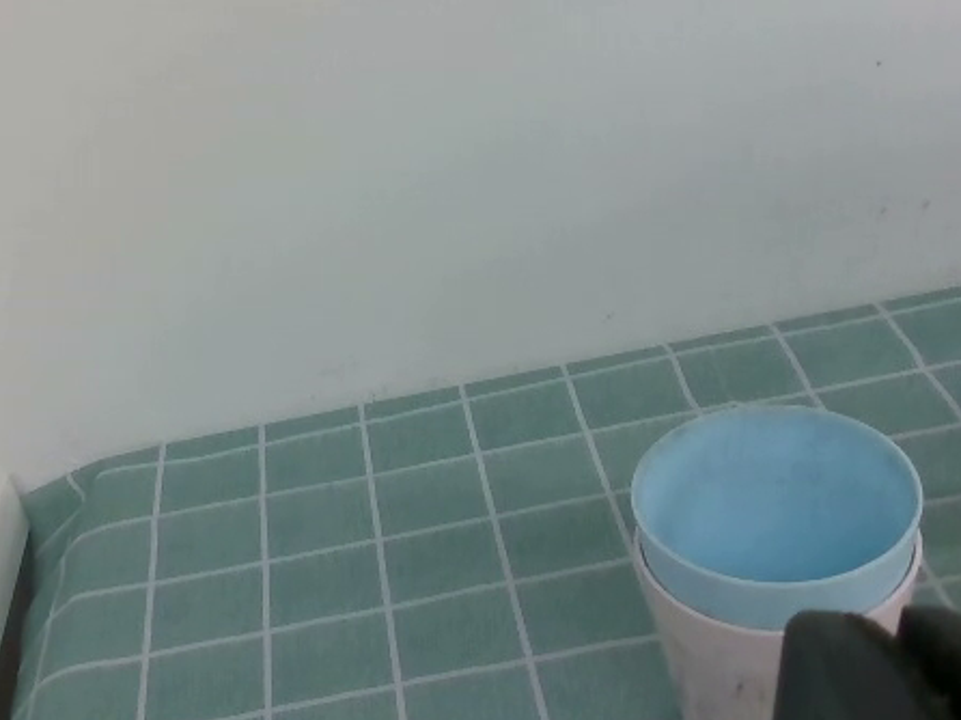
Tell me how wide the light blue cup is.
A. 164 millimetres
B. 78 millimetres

B.

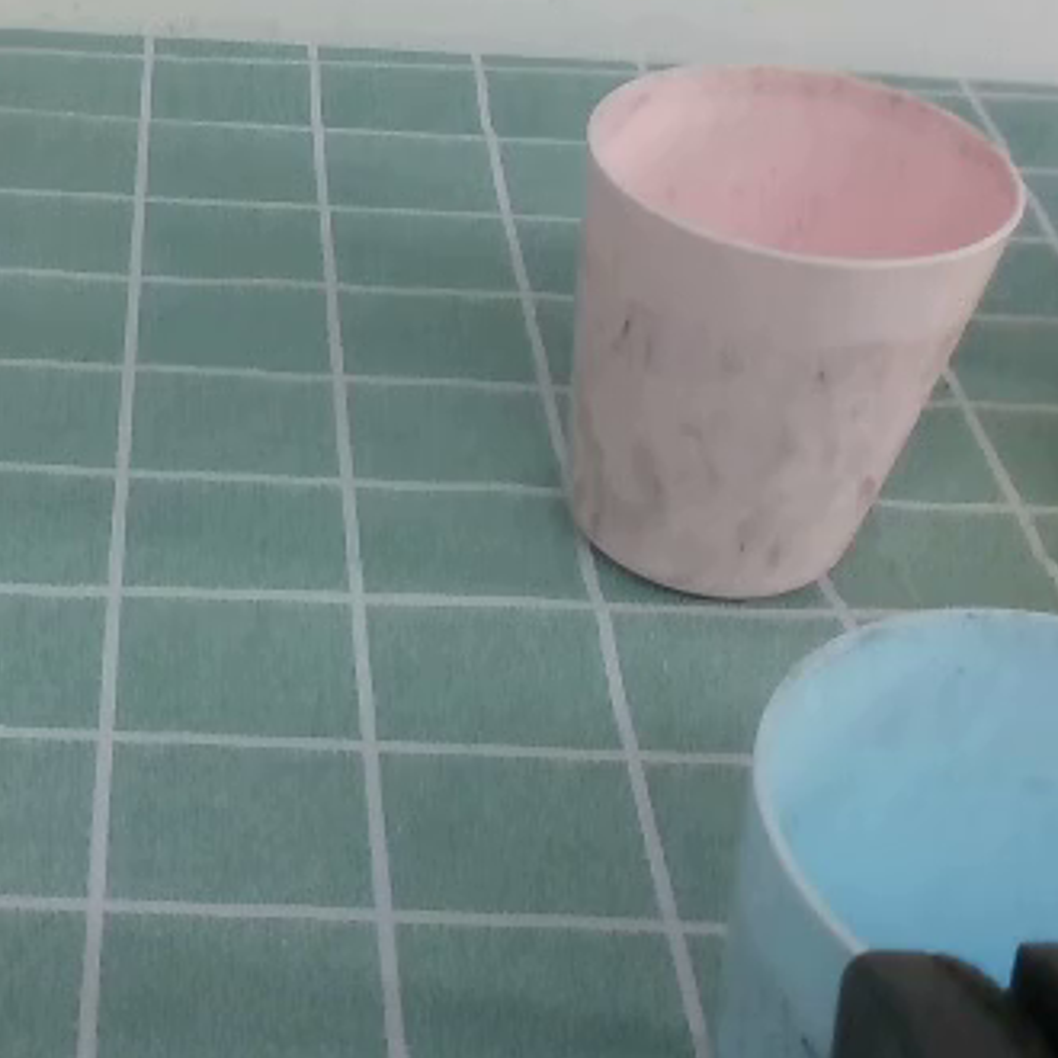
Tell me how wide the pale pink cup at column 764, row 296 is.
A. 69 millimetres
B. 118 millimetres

A.

